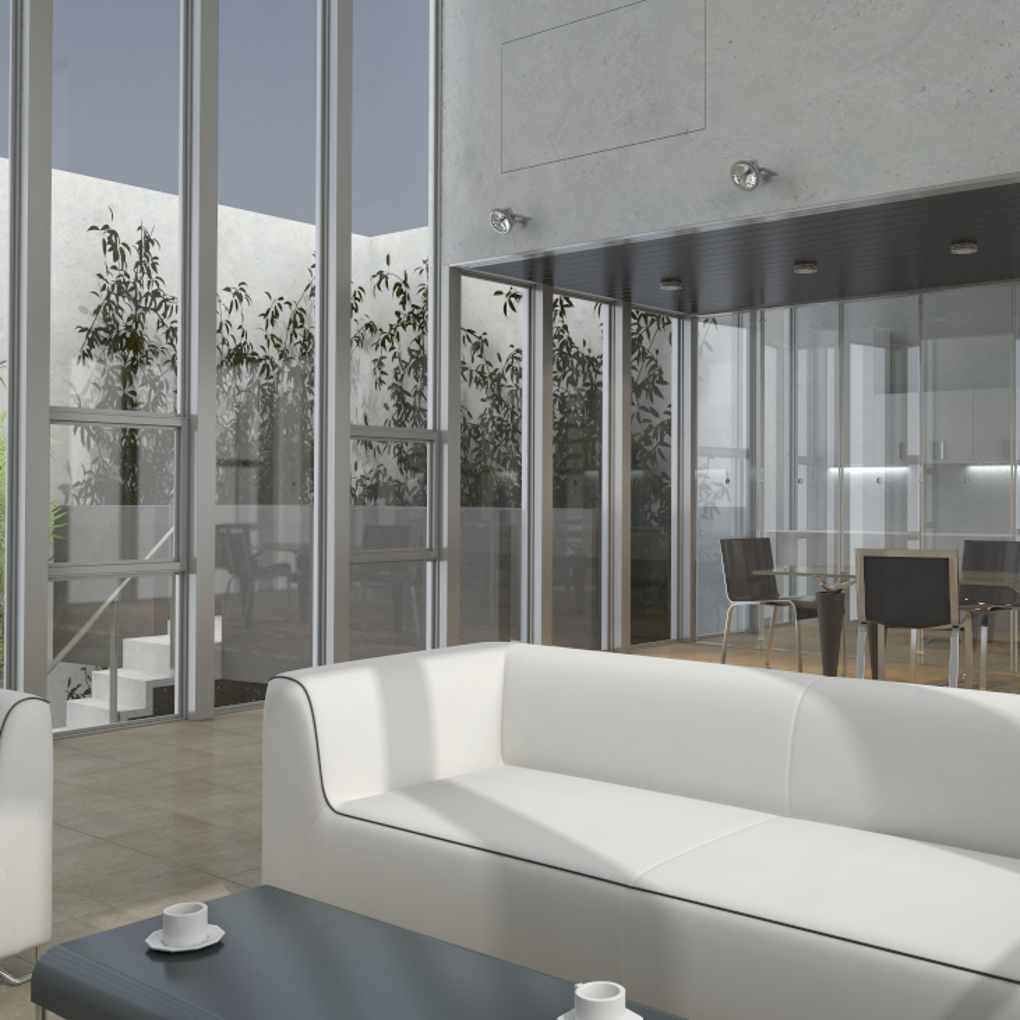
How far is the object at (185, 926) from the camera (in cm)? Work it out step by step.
Opposite edges: (162, 924), (207, 924)
Real size ≈ 8.1 cm
Size in the image = 207 - 162 = 45 px
Focal length ≈ 1240 px
Distance = focal length · real size / size in the image = 1240 · 8.1 / 45 = 223.2 cm
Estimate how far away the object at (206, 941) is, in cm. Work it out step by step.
Opposite edges: (144, 942), (225, 933)
Real size ≈ 14.4 cm
Size in the image = √((225 - 144)² + (942 - 933)²) = 81 px
Distance = focal length · real size / size in the image = 1240 · 14.4 / 81 = 220.4 cm
